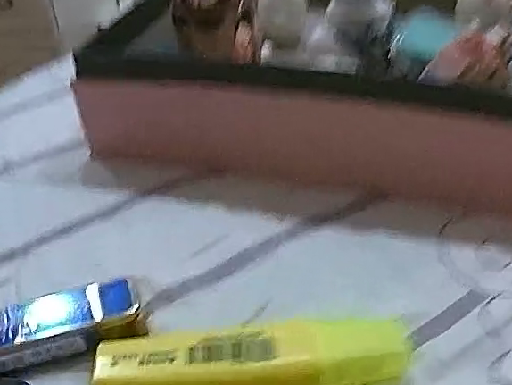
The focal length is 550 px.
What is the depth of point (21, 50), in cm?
107.0
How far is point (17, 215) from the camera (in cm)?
23.7
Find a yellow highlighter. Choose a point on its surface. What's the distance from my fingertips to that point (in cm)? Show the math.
Where the fingertips would meet: at (272, 382), depth ≈ 12.9 cm
Yellow highlighter: at (297, 357), depth ≈ 16.3 cm
Forward = object depth - fingertip depth = 16.3 - 12.9 = 3.4 cm
Right of the fingertips ≈ 0.8 cm
Down from the fingertips ≈ 0.2 cm
Straight-line distance = √(forward² + right² + down²) = √(3.4² + 0.8² + 0.2²) = 3.5 cm
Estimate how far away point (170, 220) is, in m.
0.231
